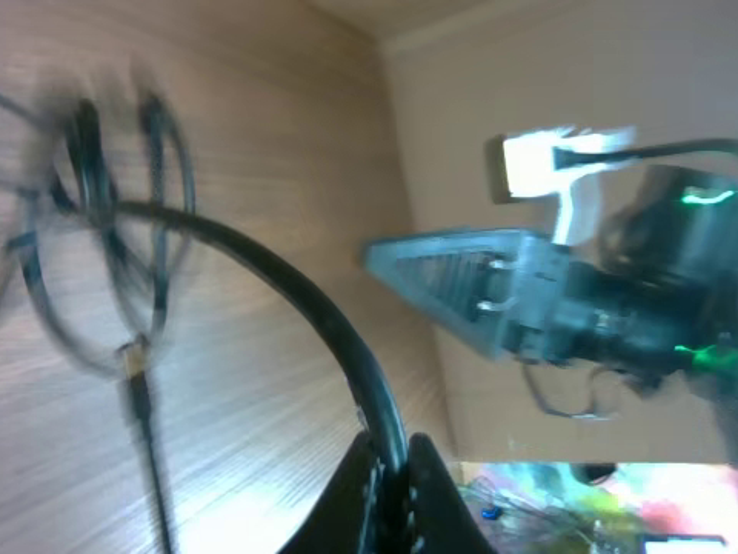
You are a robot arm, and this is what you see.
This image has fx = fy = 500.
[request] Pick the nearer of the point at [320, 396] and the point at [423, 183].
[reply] The point at [320, 396]
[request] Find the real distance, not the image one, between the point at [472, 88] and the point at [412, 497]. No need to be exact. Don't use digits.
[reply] Eight hundred twenty millimetres
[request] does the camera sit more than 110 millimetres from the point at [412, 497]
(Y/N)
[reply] N
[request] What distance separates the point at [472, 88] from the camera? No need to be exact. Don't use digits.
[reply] Seven hundred ninety-seven millimetres
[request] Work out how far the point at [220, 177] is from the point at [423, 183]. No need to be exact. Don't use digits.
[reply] Four hundred thirty-seven millimetres
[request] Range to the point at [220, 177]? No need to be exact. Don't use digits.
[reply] Five hundred five millimetres
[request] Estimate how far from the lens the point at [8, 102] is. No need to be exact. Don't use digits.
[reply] Three hundred fifty-three millimetres
